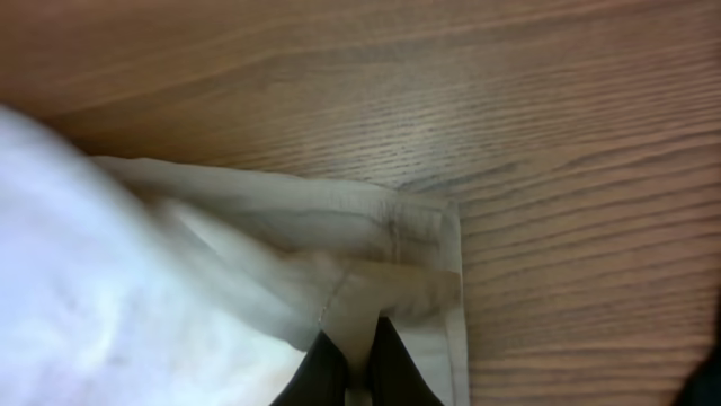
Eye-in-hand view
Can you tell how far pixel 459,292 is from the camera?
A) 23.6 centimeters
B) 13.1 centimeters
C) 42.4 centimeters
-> A) 23.6 centimeters
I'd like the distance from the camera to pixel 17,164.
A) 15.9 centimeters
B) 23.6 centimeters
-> B) 23.6 centimeters
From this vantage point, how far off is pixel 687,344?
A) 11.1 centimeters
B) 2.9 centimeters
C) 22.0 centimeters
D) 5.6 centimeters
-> C) 22.0 centimeters
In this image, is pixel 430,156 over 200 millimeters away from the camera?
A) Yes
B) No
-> A) Yes
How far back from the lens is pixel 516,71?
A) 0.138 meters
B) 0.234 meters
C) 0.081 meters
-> B) 0.234 meters
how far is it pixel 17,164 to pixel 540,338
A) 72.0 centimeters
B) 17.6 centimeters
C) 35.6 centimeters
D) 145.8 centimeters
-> C) 35.6 centimeters
